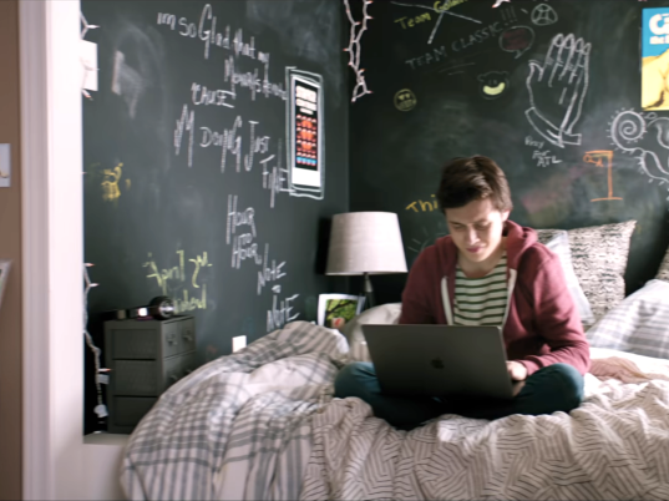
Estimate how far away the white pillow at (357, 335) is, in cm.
316.6
